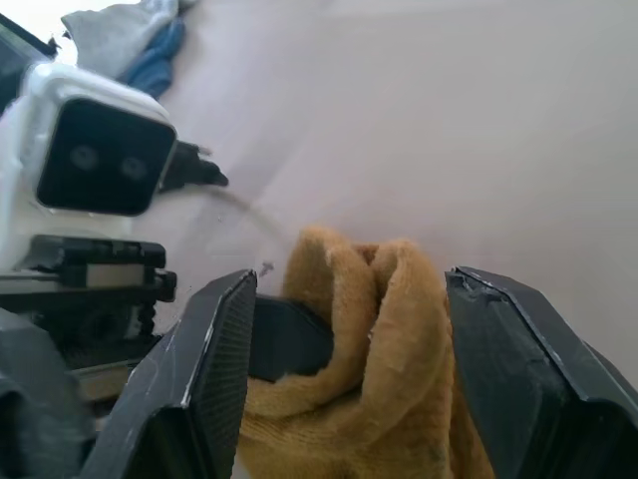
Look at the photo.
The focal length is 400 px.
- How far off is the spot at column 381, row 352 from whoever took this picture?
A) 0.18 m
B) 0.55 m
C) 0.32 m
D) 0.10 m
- D
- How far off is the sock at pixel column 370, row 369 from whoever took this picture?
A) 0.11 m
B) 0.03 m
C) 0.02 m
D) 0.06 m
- A
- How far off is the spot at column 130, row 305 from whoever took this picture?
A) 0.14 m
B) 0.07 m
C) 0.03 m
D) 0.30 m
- A
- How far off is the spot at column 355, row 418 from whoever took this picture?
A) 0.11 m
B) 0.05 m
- A
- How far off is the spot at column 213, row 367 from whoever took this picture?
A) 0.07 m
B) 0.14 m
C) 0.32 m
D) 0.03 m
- A
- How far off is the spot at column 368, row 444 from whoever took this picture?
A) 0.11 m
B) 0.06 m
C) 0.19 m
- A
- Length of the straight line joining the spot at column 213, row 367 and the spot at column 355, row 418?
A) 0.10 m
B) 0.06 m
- B
